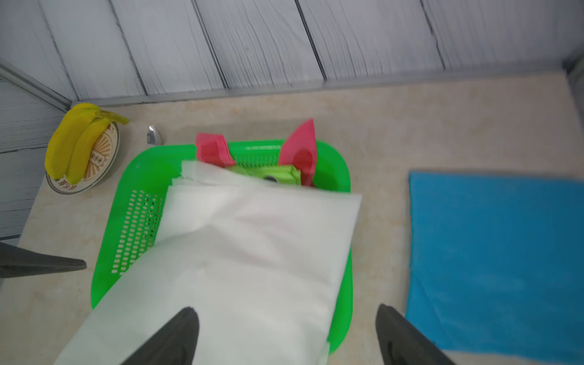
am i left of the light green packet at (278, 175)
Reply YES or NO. NO
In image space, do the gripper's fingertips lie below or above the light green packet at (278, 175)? below
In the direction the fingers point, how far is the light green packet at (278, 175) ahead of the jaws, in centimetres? 22.9 centimetres
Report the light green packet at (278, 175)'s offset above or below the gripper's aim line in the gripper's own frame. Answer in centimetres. down 2.9 centimetres
